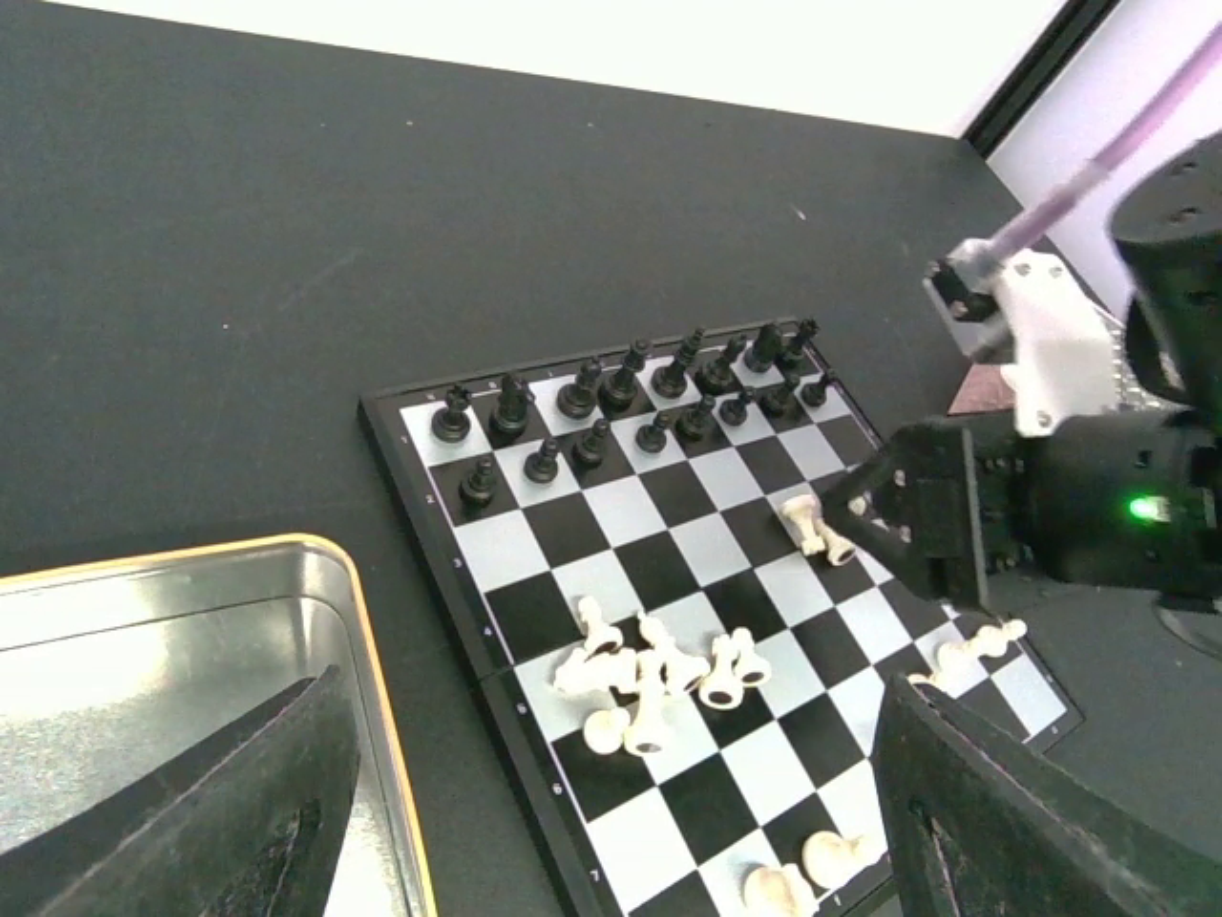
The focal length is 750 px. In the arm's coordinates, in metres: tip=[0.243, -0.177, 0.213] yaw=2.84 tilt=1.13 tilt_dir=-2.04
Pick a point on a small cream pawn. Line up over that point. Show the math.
Small cream pawn: pixel (718, 688)
Spot straight below the gripper: (435, 885)
Offset right in the image ≈ 0.104 m
Offset up in the image ≈ 0.080 m
Image right, in the arm's axes = (cos(yaw), sin(yaw)) = (cos(2.84), sin(2.84)) = (-0.955, 0.297)
Image up, in the arm's axes = (-sin(yaw), cos(yaw)) = (-0.297, -0.955)
Move = offset right × image right + offset up × image up = 0.104 × (-0.955, 0.297) + 0.080 × (-0.297, -0.955) = (-0.123, -0.046) m
Goal = tip + move = (0.243, -0.177) + (-0.123, -0.046) = (0.120, -0.223) m
Length of the move = √((-0.123)² + (-0.046)²) = 0.131 m
Lined up to begin with (within 0.02 m)? 0.131 ≥ 0.02, so no
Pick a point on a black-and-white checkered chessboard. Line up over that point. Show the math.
Black-and-white checkered chessboard: pixel (673, 533)
Spot straight below the gripper: (435, 885)
Offset right in the image ≈ 0.092 m
Offset up in the image ≈ 0.156 m
Image right, in the arm's axes = (cos(yaw), sin(yaw)) = (cos(2.84), sin(2.84)) = (-0.955, 0.297)
Image up, in the arm's axes = (-sin(yaw), cos(yaw)) = (-0.297, -0.955)
Move = offset right × image right + offset up × image up = 0.092 × (-0.955, 0.297) + 0.156 × (-0.297, -0.955) = (-0.134, -0.122) m
Goal = tip + move = (0.243, -0.177) + (-0.134, -0.122) = (0.109, -0.299) m
Length of the move = √((-0.134)² + (-0.122)²) = 0.181 m
Lined up to begin with (within 0.02 m)? 0.181 ≥ 0.02, so no
